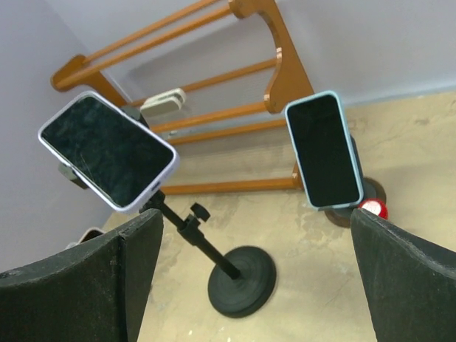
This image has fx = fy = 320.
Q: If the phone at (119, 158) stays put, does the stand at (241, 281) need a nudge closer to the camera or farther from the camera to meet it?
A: Closer.
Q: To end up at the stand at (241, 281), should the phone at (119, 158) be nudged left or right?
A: Right.
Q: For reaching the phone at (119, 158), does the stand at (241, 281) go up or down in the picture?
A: Up.
